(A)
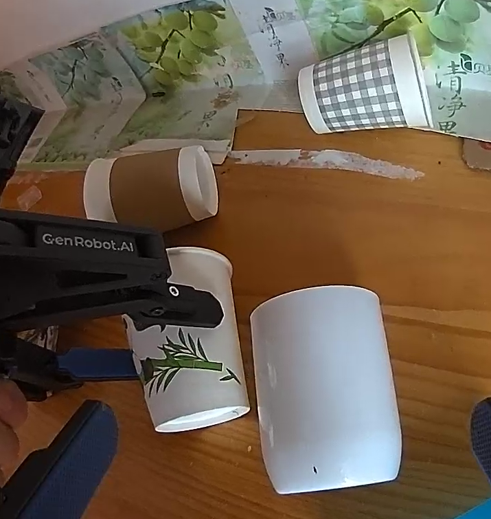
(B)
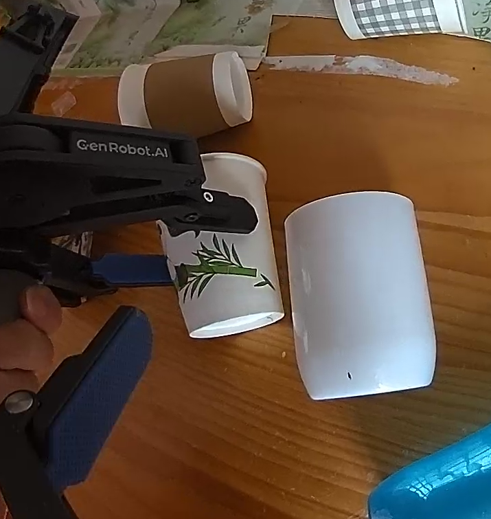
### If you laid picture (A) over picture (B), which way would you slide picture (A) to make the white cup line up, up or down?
Up.

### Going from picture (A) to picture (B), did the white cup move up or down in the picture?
Up.

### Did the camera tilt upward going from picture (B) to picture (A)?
Yes.

